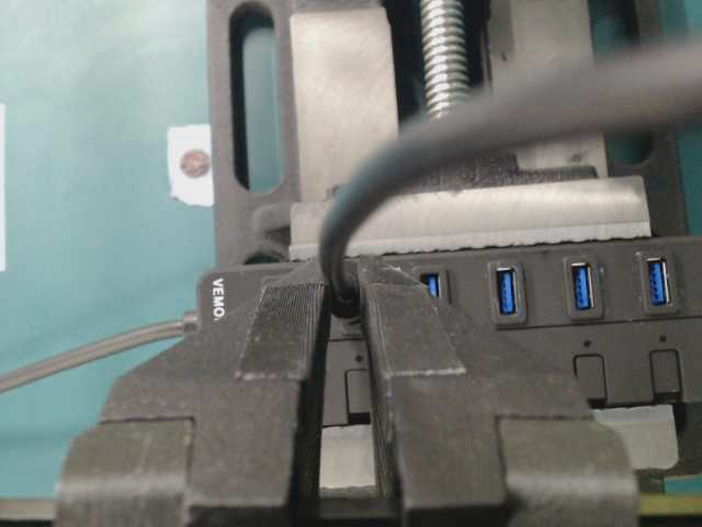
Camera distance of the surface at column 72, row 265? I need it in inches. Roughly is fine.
~10 in

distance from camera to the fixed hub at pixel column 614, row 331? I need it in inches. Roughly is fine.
~8 in

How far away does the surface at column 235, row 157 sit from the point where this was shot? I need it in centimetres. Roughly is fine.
~25 cm

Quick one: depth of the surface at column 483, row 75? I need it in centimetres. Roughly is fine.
~24 cm

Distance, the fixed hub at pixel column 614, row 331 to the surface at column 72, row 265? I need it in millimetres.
~184 mm

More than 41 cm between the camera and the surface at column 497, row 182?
no

